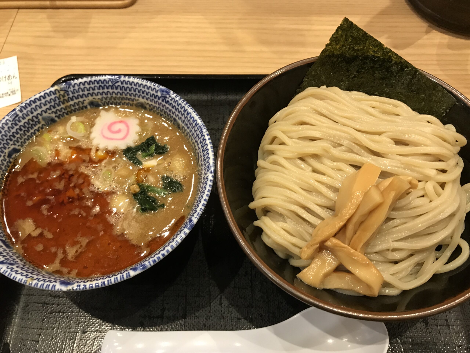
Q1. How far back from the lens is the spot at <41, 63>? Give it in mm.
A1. about 331 mm

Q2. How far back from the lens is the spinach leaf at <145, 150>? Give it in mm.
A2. about 249 mm

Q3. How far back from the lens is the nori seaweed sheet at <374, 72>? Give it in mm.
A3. about 242 mm

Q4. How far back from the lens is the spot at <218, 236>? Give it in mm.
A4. about 254 mm

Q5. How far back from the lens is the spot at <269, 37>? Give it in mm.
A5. about 346 mm

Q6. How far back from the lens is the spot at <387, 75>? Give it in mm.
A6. about 240 mm

